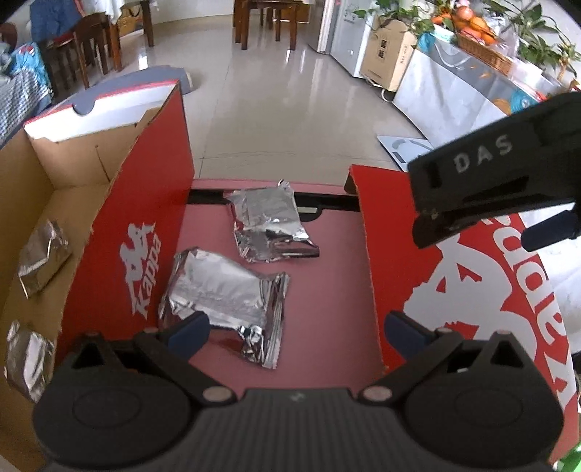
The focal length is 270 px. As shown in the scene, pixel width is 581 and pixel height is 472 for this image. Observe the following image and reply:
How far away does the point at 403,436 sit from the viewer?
0.140 feet

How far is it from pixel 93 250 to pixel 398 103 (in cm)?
131.2

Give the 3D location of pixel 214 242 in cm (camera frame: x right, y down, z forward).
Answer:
(-7.7, -0.7, 24.5)

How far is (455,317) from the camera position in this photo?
0.178 m

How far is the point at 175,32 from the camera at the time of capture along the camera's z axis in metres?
2.129

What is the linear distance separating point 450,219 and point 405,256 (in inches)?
4.13

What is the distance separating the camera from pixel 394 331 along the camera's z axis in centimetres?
11.7

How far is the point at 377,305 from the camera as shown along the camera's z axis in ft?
0.587

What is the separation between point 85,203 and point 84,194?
0.80 inches

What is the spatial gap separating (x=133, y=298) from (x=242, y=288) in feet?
0.259

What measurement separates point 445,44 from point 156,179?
1.130 meters

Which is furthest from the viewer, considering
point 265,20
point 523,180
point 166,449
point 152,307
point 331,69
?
point 265,20

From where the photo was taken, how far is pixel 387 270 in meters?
0.197

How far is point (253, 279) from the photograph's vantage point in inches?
7.89

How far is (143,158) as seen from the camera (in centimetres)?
14.8

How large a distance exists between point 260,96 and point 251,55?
0.766 metres

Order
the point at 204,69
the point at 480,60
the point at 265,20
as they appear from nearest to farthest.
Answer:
1. the point at 480,60
2. the point at 204,69
3. the point at 265,20

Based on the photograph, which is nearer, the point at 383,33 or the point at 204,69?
the point at 383,33

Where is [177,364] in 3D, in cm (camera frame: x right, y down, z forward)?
(-3.6, 3.4, 7.0)

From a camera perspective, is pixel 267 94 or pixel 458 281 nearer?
pixel 458 281

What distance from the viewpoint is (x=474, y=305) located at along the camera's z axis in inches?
7.31

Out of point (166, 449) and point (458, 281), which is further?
point (458, 281)

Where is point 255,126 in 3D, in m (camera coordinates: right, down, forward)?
(-0.143, -0.425, 0.858)
